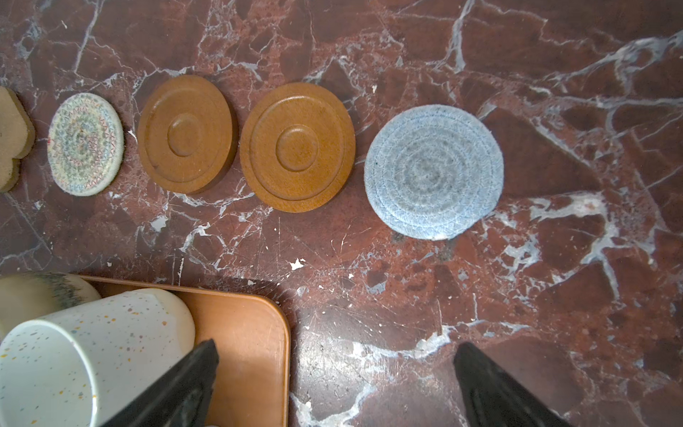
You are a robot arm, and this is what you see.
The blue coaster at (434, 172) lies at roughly 19.8 cm from the camera.
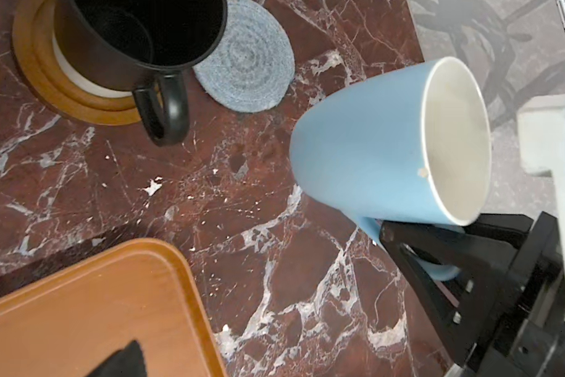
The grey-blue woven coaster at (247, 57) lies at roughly 38.9 cm from the camera.
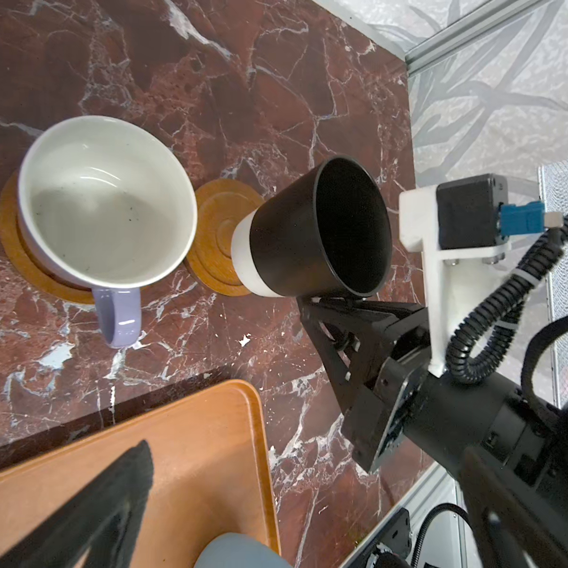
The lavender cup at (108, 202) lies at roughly 24.8 cm from the camera.
